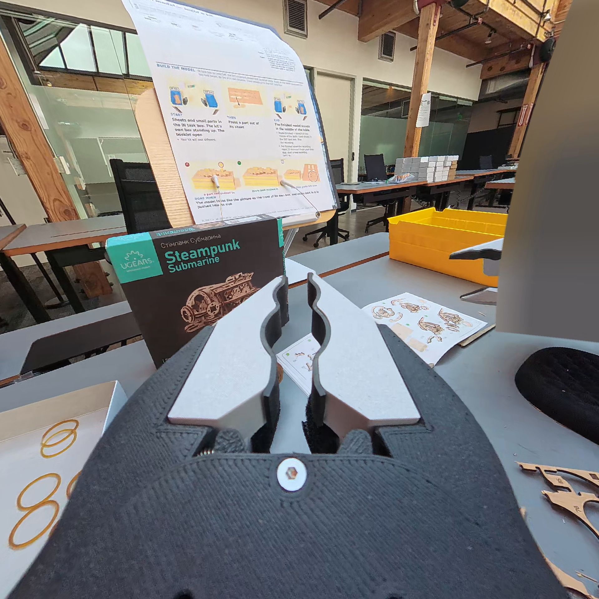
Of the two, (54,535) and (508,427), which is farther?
(508,427)

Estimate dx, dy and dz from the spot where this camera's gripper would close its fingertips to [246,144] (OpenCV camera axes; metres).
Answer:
(-0.093, -0.257, 0.288)

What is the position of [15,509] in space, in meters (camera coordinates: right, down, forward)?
(-0.225, 0.166, 0.199)

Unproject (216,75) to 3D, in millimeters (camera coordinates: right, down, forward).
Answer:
(-134, -365, 409)

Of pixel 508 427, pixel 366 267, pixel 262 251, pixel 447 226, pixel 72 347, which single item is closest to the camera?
pixel 508 427

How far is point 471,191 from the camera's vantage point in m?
4.156

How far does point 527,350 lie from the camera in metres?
0.332

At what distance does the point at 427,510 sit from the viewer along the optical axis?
0.045 metres

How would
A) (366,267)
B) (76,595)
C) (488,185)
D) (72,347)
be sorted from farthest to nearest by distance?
(488,185)
(366,267)
(72,347)
(76,595)

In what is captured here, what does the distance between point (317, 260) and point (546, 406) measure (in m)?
0.518

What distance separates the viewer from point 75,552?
41mm

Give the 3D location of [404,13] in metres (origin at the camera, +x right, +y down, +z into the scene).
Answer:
(1.546, -4.219, 3.712)

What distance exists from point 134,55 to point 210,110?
13.864ft

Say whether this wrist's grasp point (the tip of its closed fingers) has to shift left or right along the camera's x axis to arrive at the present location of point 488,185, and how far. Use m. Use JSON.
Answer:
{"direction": "right", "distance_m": 1.101}

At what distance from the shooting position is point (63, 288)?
5.117ft

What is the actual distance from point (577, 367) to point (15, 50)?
5.028 metres

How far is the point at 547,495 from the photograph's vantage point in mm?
186

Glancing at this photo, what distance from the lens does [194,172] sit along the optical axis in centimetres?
40.2

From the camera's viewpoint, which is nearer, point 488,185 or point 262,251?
point 262,251

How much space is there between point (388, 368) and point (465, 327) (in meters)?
0.374

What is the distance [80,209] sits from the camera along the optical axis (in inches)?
123.06

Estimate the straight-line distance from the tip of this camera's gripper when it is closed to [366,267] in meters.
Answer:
0.493

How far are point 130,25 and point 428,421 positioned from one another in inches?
176.96

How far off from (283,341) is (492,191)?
5686 millimetres

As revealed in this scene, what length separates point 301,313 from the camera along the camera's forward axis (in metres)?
0.443

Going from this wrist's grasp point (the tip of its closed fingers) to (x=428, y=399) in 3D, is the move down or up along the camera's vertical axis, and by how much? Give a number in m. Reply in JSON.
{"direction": "down", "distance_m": 0.042}

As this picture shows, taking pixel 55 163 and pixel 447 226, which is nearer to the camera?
pixel 447 226
